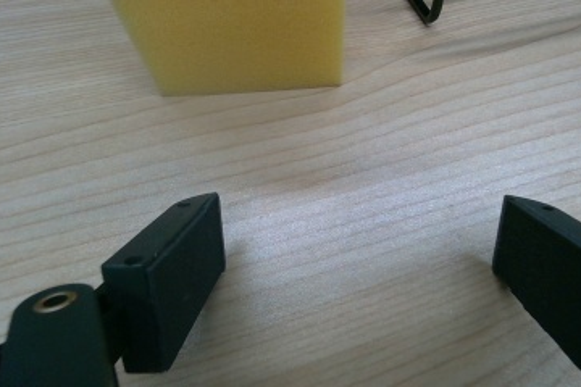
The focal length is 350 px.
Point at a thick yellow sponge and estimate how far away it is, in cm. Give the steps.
Pixel: (220, 45)
Edges: (137, 47), (341, 47)
Size in the image = 341 - 137 = 204 px
Physical size ≈ 6.6 cm
Distance = focal length · physical size / size in the image = 350 · 6.6 / 204 = 11.3 cm
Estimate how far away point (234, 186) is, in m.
0.114
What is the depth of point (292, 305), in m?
0.097
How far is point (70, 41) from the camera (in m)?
0.147
